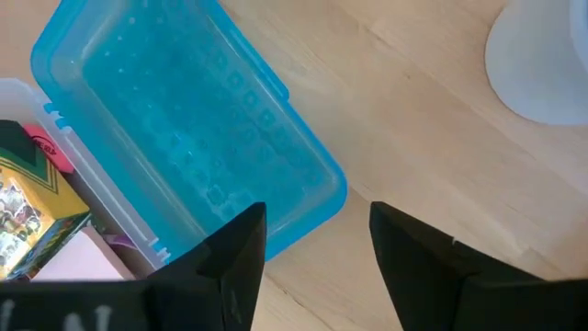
Along the gripper's forward direction, how far do the fingertips have left to the white pot at (x=542, y=55)? Tell me briefly. Answer: 54 millimetres in the pointing direction.
What lateral offset separates the white pot at (x=542, y=55) from the gripper's fingertips? Answer in a sentence. Answer: It comes to 108 millimetres right.
